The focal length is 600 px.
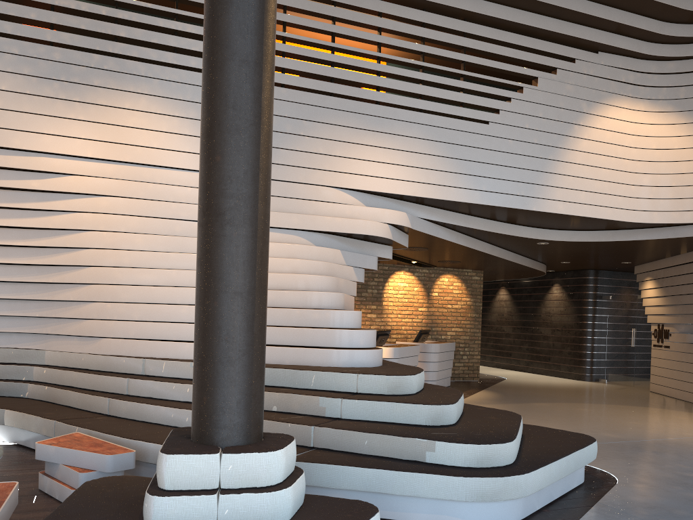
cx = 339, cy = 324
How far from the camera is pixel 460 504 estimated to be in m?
3.94

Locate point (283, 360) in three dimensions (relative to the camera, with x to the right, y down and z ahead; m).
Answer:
(-0.52, 0.33, 5.54)

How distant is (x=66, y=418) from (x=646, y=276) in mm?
11699

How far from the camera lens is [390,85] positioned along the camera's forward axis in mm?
7191

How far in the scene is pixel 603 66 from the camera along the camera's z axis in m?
8.40

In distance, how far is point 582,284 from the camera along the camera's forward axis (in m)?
14.5

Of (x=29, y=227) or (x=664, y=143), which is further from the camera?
(x=664, y=143)

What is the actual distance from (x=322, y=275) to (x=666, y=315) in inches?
336

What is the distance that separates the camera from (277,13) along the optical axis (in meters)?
6.71

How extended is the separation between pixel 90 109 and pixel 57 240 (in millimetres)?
1355

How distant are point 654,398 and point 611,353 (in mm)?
2777

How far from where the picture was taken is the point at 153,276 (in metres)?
6.07

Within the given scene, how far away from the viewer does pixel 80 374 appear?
602cm

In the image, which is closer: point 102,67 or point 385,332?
point 102,67

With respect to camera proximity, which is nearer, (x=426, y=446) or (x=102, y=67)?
(x=426, y=446)

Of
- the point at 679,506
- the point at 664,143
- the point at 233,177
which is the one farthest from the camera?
the point at 664,143

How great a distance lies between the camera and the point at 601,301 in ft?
47.2

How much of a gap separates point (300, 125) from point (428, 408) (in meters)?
3.83

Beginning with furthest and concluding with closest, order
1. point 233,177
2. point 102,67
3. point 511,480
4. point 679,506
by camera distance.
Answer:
1. point 102,67
2. point 679,506
3. point 511,480
4. point 233,177

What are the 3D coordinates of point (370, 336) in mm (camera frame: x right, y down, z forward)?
(298, 111, 5737)

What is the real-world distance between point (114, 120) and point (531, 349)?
12838 mm

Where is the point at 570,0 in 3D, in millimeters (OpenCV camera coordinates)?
(2949, -4145, 7632)

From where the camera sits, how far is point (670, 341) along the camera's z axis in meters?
12.0
